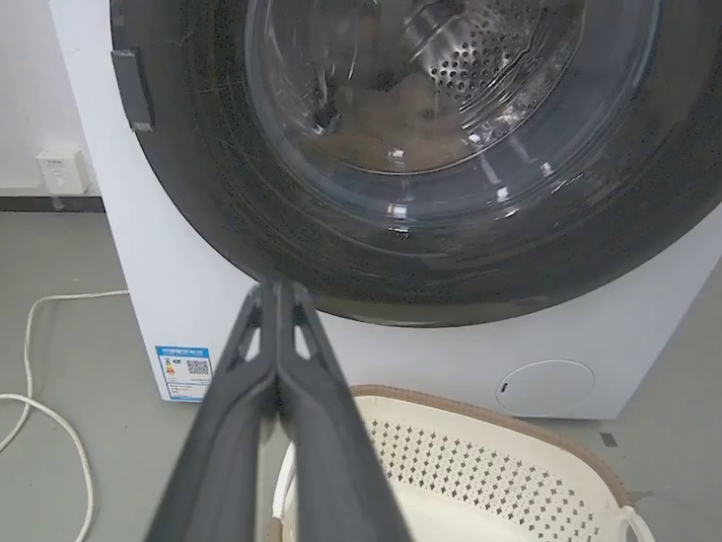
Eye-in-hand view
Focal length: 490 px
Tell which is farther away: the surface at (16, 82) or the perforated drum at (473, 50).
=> The surface at (16, 82).
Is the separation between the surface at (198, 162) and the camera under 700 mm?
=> Yep.
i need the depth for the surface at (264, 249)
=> 453 mm.
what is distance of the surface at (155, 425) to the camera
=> 650 mm.
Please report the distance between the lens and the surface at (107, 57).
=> 362 mm.
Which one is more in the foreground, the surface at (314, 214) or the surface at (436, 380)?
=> The surface at (314, 214).
